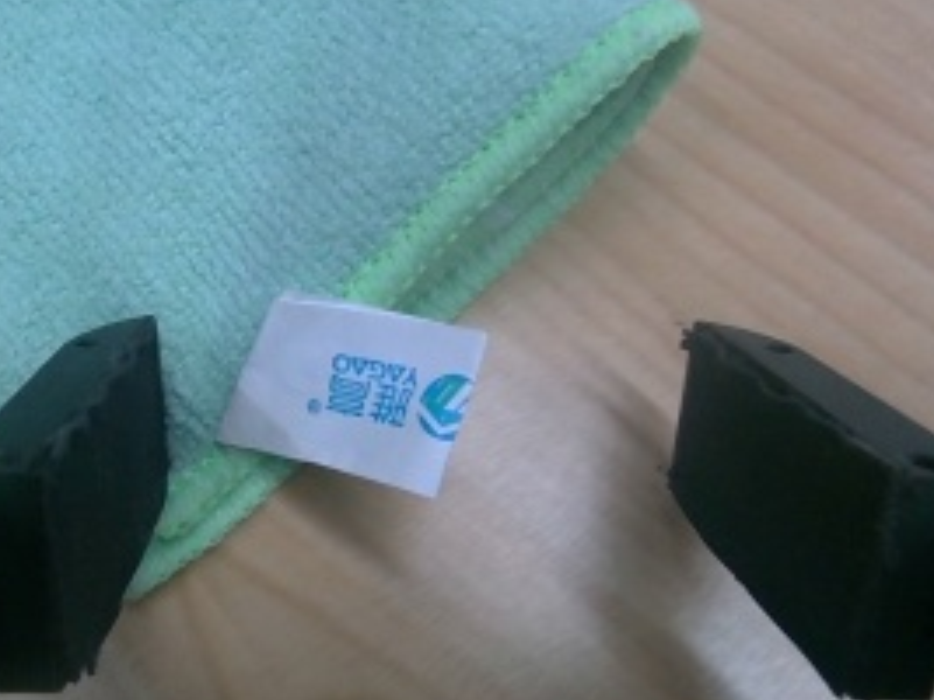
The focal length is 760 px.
Hey, how wide's the white care label at (355, 390)?
Options: 108 millimetres | 42 millimetres | 26 millimetres | 67 millimetres

26 millimetres

Work out whether the white care label at (355, 390) or the cloth at (169, 110) is the more distant one.
Options: the white care label | the cloth

the cloth

